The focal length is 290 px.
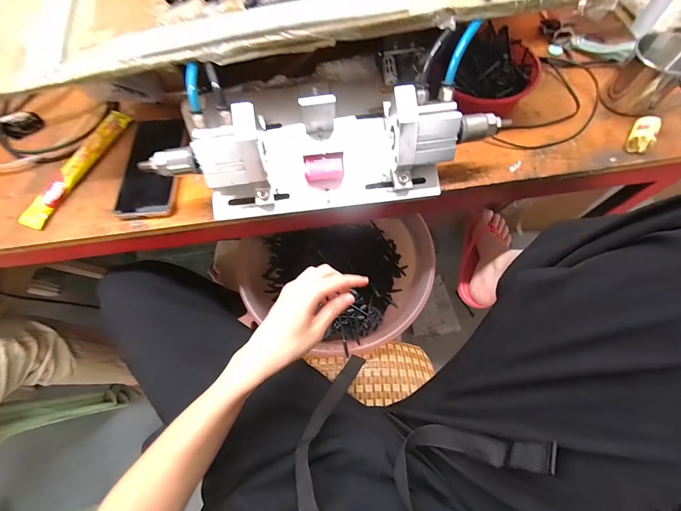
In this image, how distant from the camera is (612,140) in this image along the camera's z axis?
15.97 inches

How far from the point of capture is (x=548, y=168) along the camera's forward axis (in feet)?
1.25

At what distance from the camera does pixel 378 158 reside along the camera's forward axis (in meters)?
0.37

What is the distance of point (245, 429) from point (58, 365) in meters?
0.60

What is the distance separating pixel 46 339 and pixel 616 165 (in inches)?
42.13

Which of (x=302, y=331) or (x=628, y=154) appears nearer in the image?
(x=302, y=331)

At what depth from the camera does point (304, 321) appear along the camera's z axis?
28.5cm

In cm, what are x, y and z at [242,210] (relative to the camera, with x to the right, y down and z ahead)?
(-12.3, -5.6, 36.7)

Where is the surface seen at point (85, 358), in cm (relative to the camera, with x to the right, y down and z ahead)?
(-63.0, 25.4, 72.7)

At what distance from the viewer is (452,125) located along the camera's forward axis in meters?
0.31

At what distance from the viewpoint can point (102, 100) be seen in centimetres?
43.5

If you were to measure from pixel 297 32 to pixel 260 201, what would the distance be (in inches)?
6.87

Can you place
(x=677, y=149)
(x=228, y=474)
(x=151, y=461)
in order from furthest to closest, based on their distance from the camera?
(x=677, y=149), (x=228, y=474), (x=151, y=461)

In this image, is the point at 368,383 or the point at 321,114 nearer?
the point at 321,114

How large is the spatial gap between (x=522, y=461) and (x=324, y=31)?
423 mm

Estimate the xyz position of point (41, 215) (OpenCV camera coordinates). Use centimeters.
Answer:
(-38.9, -5.2, 38.2)

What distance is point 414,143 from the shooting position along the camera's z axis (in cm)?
31.7

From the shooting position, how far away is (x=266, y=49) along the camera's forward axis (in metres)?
0.30

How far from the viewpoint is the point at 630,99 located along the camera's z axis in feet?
1.31

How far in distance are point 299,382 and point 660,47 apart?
2.092 ft

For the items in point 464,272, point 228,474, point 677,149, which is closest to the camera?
point 228,474

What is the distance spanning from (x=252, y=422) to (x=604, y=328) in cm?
37.8

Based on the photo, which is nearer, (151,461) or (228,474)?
(151,461)
